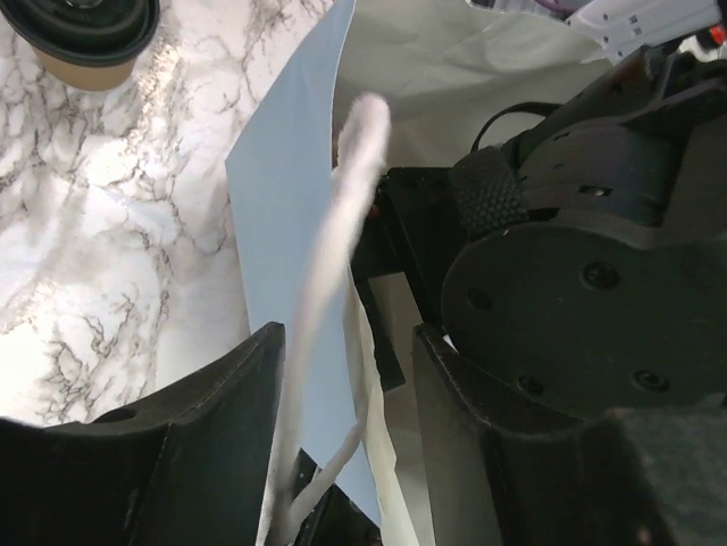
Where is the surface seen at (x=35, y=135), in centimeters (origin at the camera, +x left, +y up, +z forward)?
(24.8, 10.7, 33.0)

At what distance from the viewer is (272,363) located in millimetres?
127

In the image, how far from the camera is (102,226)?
0.352m

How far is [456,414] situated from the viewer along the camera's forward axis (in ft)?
0.263

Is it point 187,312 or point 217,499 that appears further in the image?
point 187,312

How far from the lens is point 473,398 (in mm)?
85

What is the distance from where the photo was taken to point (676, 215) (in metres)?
0.080

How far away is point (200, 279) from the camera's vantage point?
1.277 ft

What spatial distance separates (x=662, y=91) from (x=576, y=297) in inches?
2.90

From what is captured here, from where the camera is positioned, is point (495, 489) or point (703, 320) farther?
point (703, 320)

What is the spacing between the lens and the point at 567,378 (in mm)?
102

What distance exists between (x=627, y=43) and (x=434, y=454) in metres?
0.434

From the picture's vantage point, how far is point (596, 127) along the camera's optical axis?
0.114 meters

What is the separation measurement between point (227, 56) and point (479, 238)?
39.0 centimetres

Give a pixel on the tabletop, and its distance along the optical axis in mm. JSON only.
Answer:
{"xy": [102, 249], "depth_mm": 351}

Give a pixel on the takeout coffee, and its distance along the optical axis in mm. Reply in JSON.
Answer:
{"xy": [82, 29], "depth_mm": 259}

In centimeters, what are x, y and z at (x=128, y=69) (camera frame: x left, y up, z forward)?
(18.2, 16.0, 33.8)

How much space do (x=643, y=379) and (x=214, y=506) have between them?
0.287 feet

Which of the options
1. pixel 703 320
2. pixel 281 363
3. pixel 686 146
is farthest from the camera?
pixel 281 363
